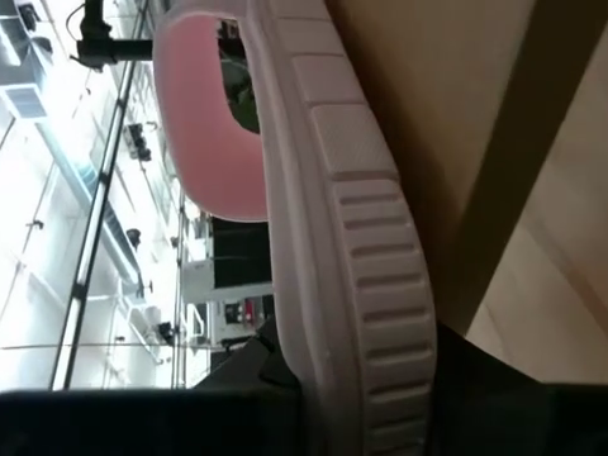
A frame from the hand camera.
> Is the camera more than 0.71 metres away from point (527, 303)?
no
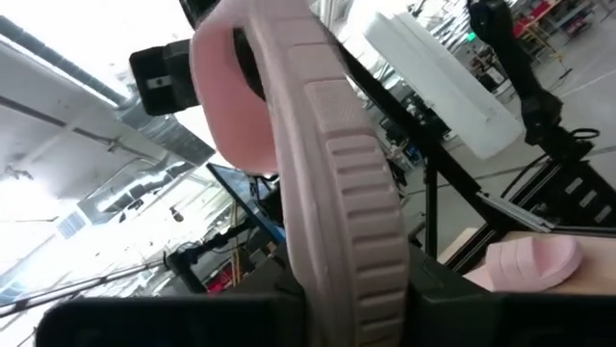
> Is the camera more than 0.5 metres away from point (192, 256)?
yes
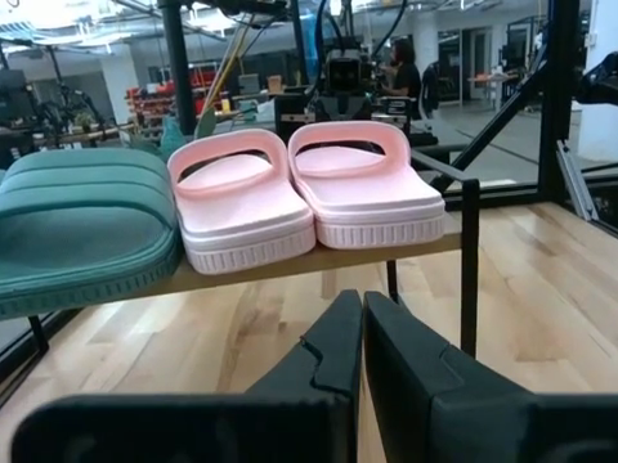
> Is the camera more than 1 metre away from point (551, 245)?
no
